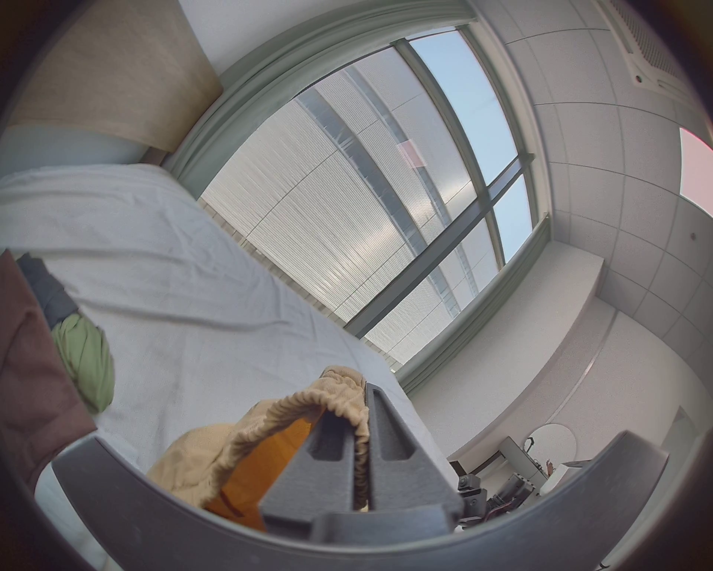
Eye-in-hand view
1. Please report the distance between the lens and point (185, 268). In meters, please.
0.42 meters
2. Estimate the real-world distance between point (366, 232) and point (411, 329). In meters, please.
0.96 meters
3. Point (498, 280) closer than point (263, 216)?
no
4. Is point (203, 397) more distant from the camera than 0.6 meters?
no
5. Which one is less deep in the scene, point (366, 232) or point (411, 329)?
point (366, 232)
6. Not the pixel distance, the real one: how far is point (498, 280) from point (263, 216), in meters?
2.14 meters
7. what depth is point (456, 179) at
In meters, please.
1.35 meters
